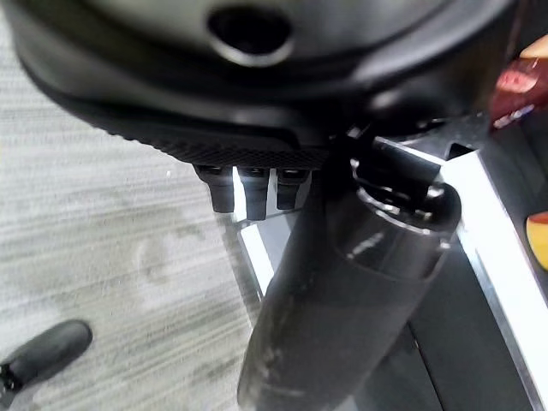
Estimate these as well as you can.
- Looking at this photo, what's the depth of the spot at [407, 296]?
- About 6.4 centimetres.
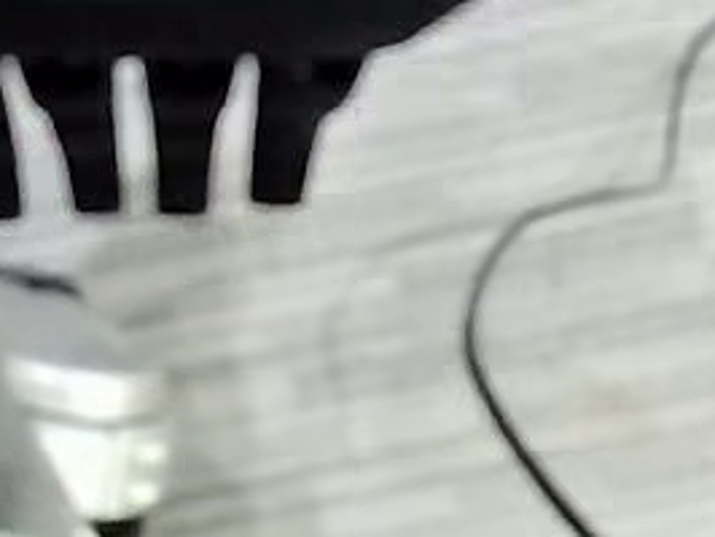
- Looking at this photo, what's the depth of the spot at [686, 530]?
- About 73.8 centimetres.
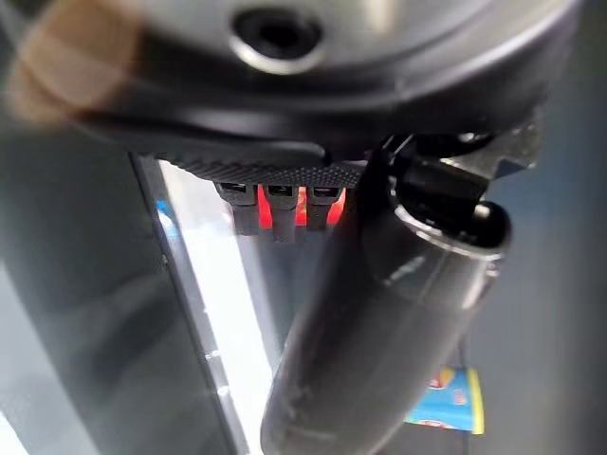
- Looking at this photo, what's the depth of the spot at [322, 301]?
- About 7.6 centimetres.
